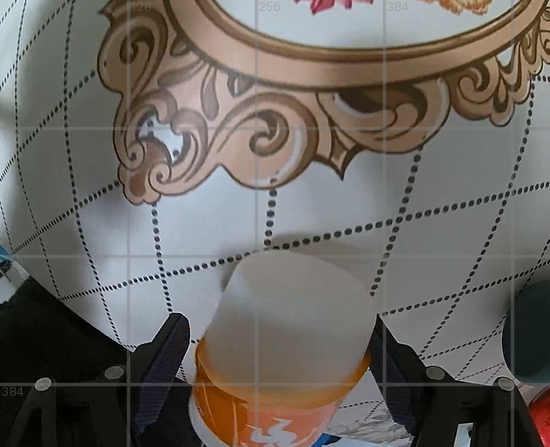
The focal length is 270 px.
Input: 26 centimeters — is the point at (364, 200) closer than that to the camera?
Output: Yes
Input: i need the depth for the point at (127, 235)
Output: 17.3 centimeters
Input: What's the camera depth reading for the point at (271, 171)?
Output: 14.1 centimeters
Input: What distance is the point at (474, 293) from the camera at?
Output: 16.1 centimeters
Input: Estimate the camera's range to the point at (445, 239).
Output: 14.5 centimeters
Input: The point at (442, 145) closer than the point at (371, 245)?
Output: Yes
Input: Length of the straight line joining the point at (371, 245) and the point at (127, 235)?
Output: 16.3 centimeters
